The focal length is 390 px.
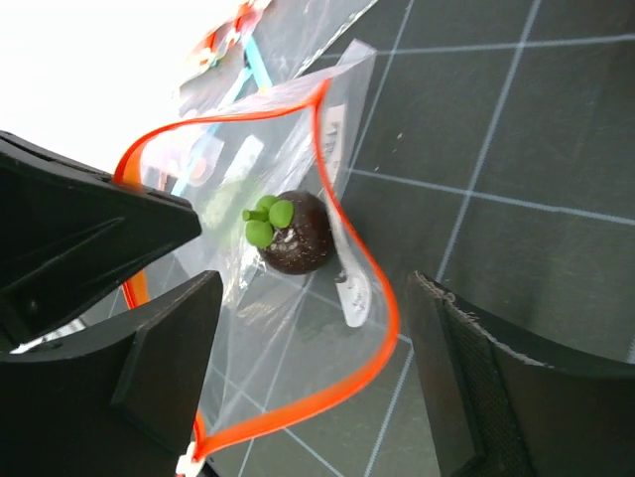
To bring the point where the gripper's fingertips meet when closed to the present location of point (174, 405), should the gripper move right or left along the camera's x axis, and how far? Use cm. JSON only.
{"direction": "left", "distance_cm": 3.6}

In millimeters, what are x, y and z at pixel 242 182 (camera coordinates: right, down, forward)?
(-81, -59, 411)

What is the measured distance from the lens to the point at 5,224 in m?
0.125

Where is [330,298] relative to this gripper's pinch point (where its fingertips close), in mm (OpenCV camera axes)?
(12, 30, 162)

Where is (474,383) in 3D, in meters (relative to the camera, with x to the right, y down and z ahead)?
(0.035, 0.032, 0.086)

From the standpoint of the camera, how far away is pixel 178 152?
0.431 meters

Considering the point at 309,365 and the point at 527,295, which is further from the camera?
the point at 309,365

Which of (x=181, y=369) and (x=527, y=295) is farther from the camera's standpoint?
(x=527, y=295)

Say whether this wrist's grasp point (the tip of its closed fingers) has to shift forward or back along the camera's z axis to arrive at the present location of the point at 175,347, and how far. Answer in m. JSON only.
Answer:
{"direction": "back", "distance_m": 0.048}

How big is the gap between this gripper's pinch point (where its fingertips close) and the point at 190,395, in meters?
0.057

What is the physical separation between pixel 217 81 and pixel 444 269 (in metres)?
0.373

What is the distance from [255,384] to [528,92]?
30.7 cm

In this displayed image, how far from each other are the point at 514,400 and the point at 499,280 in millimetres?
185

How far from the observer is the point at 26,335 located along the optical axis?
13.1cm

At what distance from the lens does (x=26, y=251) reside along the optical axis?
0.436 feet

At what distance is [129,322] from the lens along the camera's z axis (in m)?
0.092

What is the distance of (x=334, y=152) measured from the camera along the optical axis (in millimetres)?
339

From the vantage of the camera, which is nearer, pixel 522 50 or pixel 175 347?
pixel 175 347

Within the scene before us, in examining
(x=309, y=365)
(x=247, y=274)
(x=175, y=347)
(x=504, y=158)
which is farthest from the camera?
(x=247, y=274)

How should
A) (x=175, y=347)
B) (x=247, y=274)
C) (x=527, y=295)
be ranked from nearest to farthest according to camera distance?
1. (x=175, y=347)
2. (x=527, y=295)
3. (x=247, y=274)

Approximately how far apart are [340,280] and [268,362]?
9.9 cm

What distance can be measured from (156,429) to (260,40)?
45.0 cm

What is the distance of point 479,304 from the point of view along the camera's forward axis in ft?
0.793

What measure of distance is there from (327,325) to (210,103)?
0.321 m

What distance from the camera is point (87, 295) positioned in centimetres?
15.1

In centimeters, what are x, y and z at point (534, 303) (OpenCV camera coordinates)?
(12.5, 3.8, 22.3)

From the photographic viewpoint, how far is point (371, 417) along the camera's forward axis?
26.8 centimetres
